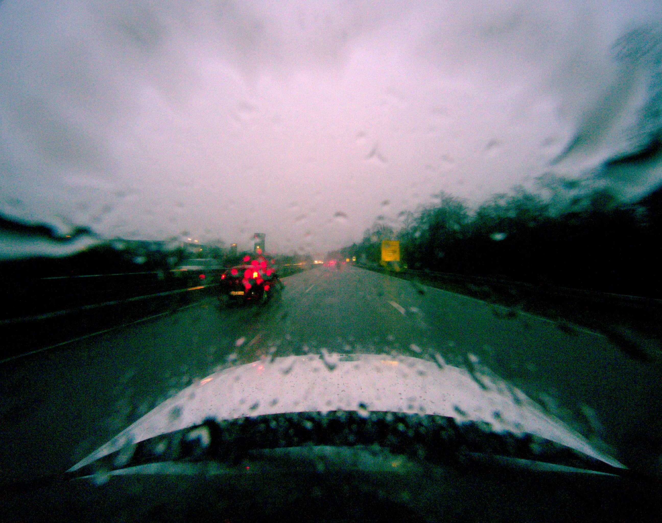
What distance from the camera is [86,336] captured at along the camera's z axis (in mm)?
5206

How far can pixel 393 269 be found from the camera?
42209 mm

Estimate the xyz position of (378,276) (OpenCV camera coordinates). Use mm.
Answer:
(7332, 2862, 42510)

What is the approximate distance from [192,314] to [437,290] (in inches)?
429

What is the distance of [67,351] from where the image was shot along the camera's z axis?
4.22 meters

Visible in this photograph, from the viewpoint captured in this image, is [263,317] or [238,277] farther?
[238,277]

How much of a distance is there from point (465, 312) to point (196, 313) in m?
7.79

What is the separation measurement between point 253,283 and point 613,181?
38736mm

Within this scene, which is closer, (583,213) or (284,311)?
(284,311)

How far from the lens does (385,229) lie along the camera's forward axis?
1664 inches

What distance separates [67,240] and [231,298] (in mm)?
23357

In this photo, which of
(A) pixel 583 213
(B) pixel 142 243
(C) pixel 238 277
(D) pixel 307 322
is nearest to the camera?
(D) pixel 307 322

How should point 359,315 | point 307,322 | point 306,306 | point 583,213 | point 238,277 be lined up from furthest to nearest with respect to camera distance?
point 583,213
point 306,306
point 238,277
point 359,315
point 307,322

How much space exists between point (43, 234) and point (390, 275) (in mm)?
39474

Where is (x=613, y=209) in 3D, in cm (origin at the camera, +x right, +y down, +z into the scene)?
(3007, -542, 2678)

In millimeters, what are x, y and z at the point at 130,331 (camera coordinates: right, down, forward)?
(-4517, 1548, 5461)

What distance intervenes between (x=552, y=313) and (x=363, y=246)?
117ft

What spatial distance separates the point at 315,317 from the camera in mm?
6867

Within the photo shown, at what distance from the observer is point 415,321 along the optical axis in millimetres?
6351

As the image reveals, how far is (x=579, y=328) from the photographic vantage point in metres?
5.54

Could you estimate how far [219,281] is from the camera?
732 centimetres

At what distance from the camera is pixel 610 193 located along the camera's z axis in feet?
87.6
